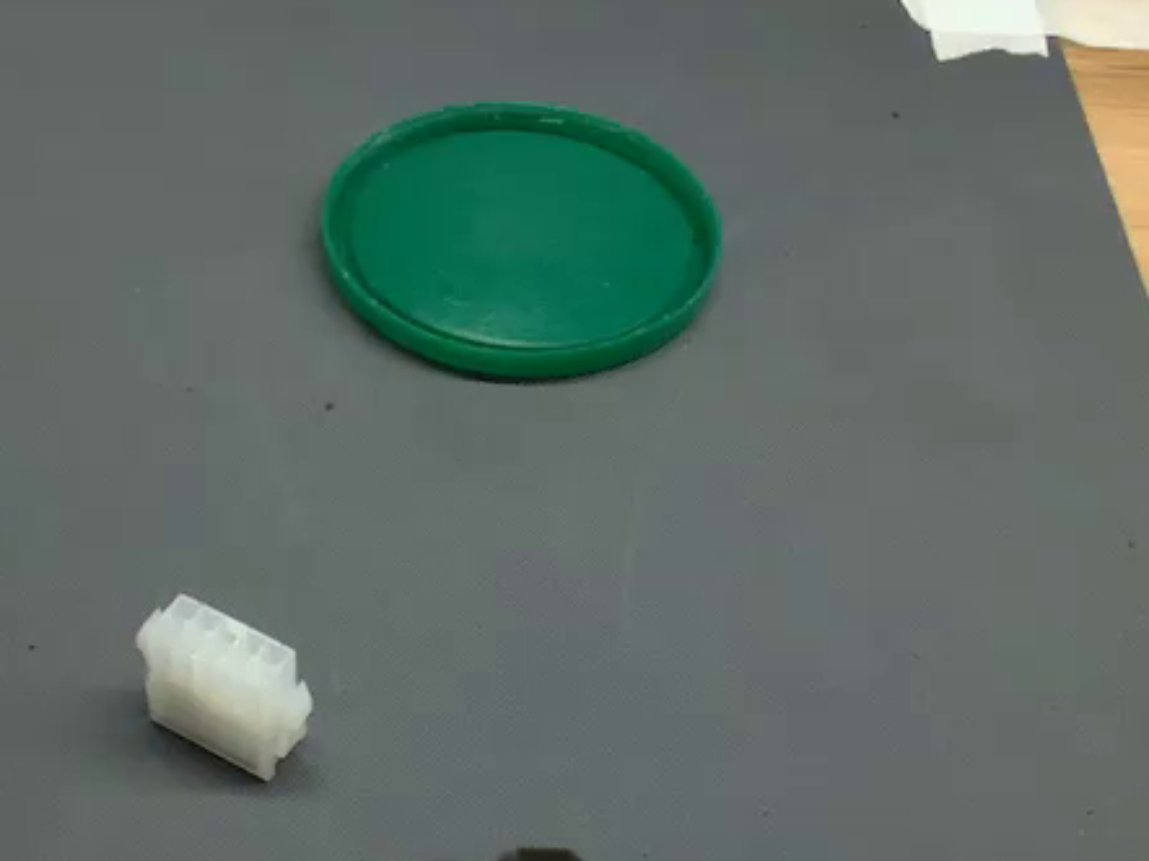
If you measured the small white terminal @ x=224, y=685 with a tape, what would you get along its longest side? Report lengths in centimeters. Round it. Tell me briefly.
Maybe 3 cm.
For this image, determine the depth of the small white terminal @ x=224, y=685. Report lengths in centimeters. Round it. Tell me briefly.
Its depth is about 25 cm.
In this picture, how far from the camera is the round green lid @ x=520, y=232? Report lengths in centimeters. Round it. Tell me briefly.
Roughly 34 cm from the viewpoint.
